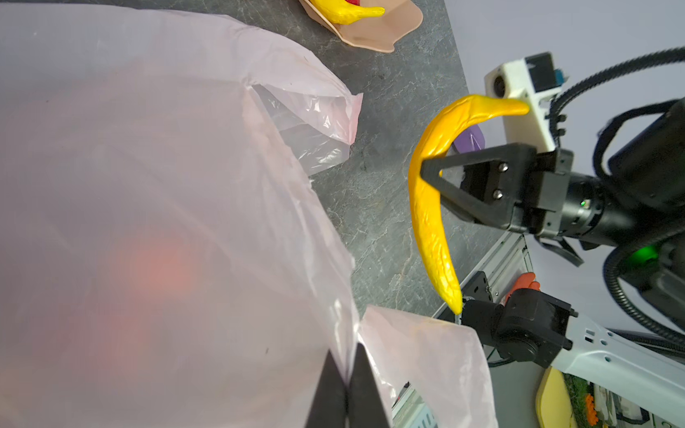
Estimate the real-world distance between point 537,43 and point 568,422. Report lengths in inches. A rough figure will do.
32 in

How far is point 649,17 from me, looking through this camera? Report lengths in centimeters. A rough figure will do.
42 cm

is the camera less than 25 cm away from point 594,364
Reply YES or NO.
NO

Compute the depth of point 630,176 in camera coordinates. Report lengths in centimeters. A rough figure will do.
20 cm

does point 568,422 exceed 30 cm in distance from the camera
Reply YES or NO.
YES

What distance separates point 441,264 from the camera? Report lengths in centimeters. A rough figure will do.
21 cm

